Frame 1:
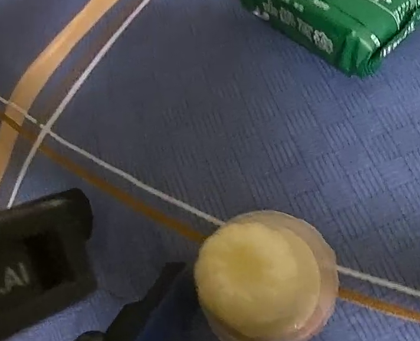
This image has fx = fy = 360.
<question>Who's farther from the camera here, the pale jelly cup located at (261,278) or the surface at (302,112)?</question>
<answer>the surface at (302,112)</answer>
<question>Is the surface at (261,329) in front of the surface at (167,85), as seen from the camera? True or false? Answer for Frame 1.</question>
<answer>true</answer>
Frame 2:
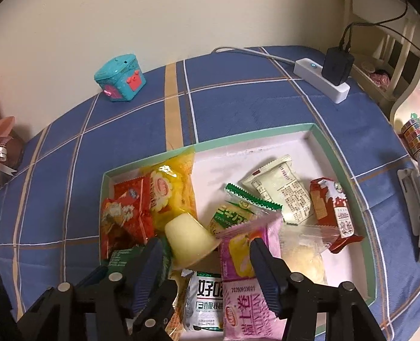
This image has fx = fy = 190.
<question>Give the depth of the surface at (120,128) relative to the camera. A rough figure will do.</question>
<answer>305mm</answer>
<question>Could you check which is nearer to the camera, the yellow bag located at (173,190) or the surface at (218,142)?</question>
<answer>the yellow bag located at (173,190)</answer>
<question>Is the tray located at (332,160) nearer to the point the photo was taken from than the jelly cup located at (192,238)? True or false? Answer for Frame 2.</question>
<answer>false</answer>
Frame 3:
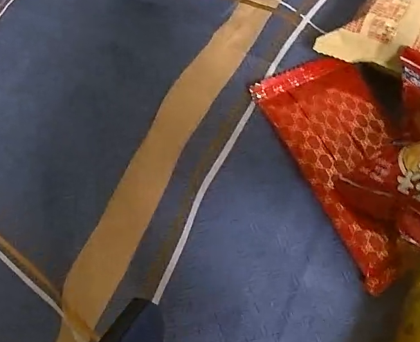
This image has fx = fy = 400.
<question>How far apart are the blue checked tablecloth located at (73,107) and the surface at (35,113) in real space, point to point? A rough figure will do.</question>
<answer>29mm</answer>
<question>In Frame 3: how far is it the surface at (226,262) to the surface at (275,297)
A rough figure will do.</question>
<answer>28mm</answer>
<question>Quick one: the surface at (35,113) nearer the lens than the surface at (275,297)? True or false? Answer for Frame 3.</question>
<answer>false</answer>
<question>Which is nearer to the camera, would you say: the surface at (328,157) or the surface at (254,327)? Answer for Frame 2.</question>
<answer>the surface at (254,327)</answer>
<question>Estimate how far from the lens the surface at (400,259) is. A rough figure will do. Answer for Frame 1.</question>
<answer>103mm</answer>
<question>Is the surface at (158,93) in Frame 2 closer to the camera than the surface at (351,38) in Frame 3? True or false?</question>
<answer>false</answer>
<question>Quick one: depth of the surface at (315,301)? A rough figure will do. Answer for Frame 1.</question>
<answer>87mm</answer>
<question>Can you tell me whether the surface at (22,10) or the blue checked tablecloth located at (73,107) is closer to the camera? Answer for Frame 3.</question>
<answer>the blue checked tablecloth located at (73,107)</answer>
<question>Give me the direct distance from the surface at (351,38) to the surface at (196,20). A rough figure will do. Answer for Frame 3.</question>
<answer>99mm</answer>
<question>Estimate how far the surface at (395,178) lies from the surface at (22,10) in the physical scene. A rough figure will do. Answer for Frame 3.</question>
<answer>291mm</answer>
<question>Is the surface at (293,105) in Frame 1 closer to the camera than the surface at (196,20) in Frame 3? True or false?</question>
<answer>true</answer>
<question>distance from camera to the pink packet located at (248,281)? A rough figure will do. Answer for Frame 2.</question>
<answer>108mm</answer>
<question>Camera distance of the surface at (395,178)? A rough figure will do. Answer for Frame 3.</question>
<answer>147mm</answer>
